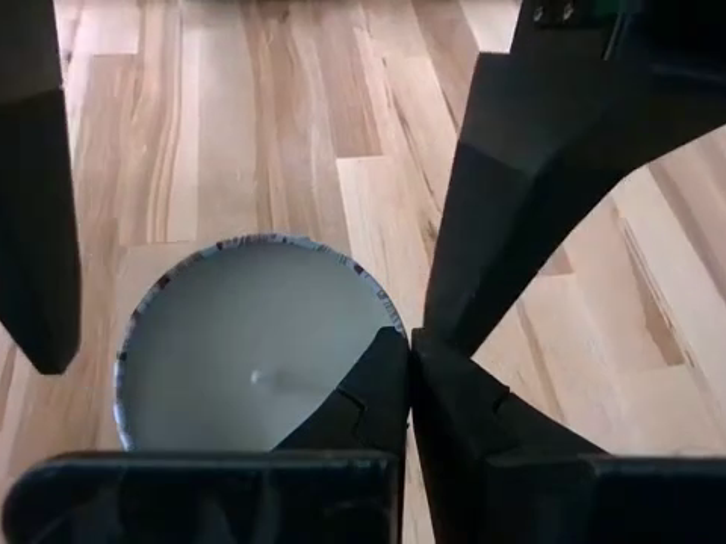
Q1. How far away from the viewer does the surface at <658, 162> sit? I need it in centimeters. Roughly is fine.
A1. 38

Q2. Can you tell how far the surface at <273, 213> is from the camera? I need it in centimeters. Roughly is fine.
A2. 32

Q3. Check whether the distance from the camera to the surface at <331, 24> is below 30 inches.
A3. yes

